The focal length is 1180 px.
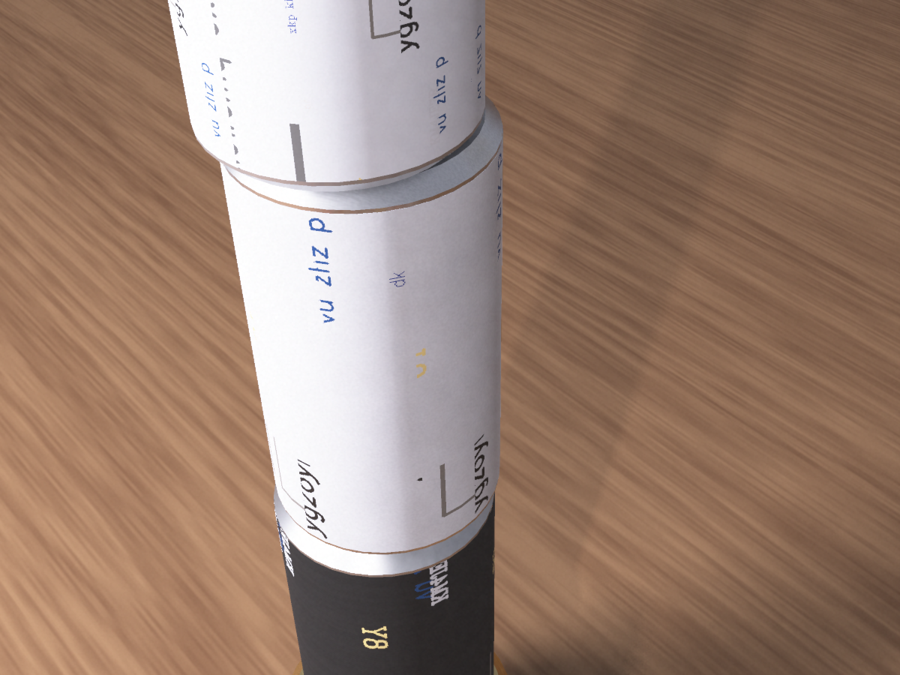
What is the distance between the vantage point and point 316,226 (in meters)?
0.25

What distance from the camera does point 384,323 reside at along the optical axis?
0.27 meters

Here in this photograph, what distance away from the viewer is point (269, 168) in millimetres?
242

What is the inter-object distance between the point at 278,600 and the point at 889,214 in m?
0.48

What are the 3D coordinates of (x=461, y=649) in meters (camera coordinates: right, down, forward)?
(0.004, 0.097, 0.366)

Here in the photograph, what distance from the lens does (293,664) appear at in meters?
0.53

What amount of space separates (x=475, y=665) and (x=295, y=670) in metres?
0.10

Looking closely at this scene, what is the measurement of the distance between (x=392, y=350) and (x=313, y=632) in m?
0.13

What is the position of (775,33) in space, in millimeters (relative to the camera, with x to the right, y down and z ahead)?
(270, -252, 977)

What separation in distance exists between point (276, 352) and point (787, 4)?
853 millimetres

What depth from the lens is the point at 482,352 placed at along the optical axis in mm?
296

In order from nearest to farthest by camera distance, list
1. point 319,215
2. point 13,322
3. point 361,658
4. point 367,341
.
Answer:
1. point 319,215
2. point 367,341
3. point 361,658
4. point 13,322

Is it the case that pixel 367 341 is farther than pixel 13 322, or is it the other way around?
pixel 13 322

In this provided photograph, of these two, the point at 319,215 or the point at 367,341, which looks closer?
the point at 319,215

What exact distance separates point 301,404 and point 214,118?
0.266 feet

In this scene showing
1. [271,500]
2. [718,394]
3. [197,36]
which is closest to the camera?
[197,36]

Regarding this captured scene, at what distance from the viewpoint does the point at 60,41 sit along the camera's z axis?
0.99 m

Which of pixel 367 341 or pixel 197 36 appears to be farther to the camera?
pixel 367 341

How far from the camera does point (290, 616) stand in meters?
0.55

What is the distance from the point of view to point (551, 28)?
99.3 cm

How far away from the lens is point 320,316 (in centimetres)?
27.0

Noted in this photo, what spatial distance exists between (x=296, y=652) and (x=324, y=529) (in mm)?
229

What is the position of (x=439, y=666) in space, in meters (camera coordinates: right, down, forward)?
(-0.003, 0.101, 0.364)
